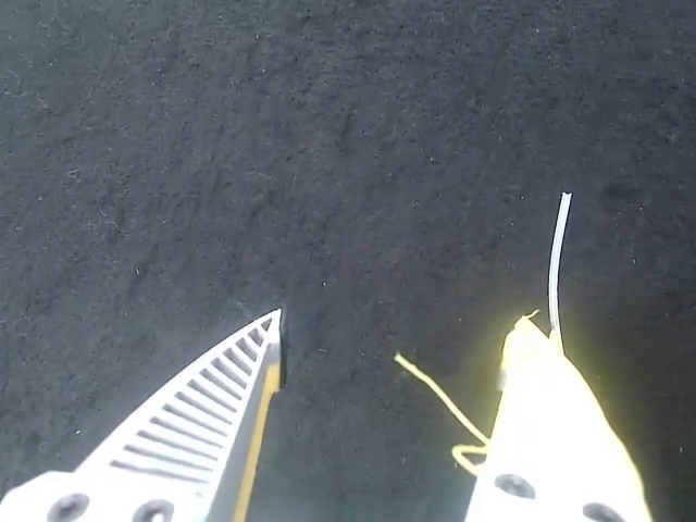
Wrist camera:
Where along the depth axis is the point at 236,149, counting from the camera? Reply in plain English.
Looks like 8.9 inches.

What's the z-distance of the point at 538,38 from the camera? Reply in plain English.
Roughly 8.8 inches.

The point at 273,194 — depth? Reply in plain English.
It's 8.6 inches away.

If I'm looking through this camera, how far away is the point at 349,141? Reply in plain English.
Looks like 8.7 inches.

